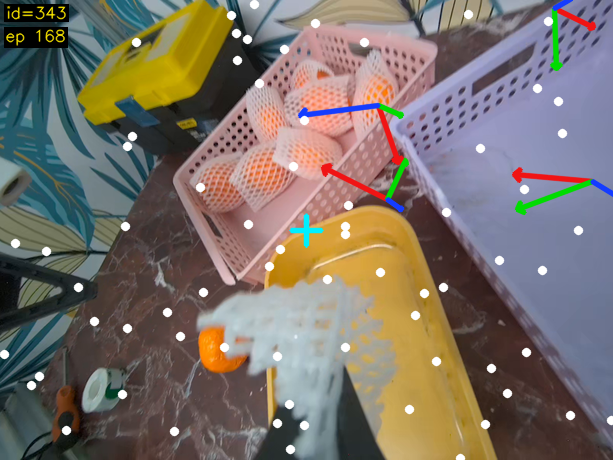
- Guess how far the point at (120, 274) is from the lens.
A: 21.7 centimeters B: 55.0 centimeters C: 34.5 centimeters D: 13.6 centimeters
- B: 55.0 centimeters
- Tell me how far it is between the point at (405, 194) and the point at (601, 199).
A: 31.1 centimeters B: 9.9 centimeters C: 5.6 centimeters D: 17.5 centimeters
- D: 17.5 centimeters
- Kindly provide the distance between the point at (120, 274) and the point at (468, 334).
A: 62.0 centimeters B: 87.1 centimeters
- A: 62.0 centimeters
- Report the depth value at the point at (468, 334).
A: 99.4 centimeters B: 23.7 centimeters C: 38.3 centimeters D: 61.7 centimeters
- B: 23.7 centimeters
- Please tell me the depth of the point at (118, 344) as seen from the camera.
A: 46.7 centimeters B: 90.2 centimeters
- A: 46.7 centimeters
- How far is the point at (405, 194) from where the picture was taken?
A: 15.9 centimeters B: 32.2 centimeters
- B: 32.2 centimeters
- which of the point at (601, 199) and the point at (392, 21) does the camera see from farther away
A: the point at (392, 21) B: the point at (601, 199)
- A: the point at (392, 21)
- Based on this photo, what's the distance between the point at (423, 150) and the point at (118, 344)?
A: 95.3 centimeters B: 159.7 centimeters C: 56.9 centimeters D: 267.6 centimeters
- C: 56.9 centimeters
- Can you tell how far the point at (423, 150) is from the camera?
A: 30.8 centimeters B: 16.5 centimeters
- A: 30.8 centimeters
